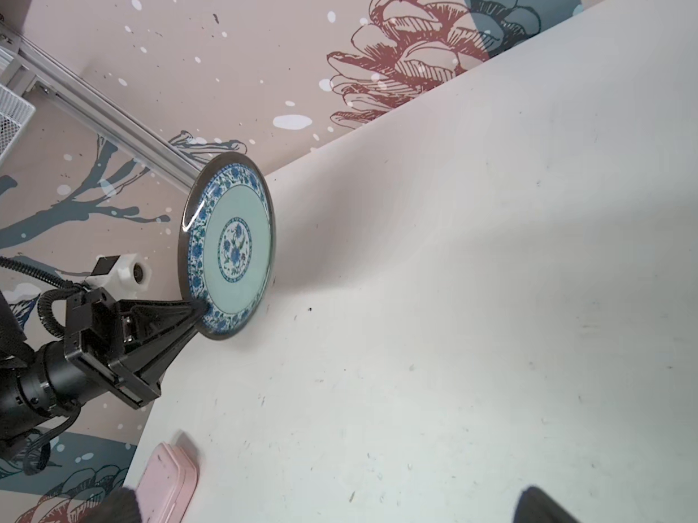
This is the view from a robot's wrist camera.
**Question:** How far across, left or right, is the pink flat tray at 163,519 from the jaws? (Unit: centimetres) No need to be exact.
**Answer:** I'd say 18 cm left.

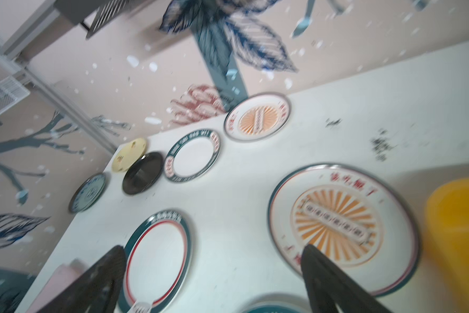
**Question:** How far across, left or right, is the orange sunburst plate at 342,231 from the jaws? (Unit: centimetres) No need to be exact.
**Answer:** I'd say 19 cm right.

